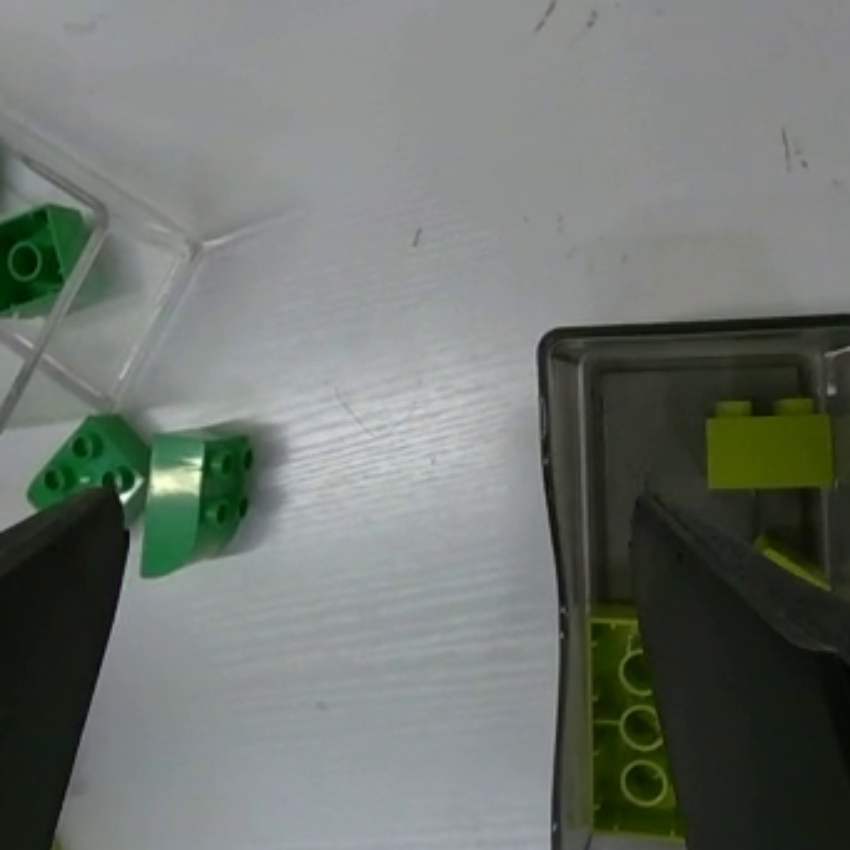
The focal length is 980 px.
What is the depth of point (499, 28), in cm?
31.4
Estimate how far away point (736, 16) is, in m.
0.295
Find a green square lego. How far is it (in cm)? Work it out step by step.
Location: (783, 447)
Endpoints: (706, 447), (830, 442)
Size in pixels = √((830 − 706)² + (447 − 442)²) = 124 px
Real size ≈ 3.2 cm
Depth = focal length × real size ÷ size in pixels = 980 × 3.2 ÷ 124 = 25.3 cm
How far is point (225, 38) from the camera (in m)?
0.340
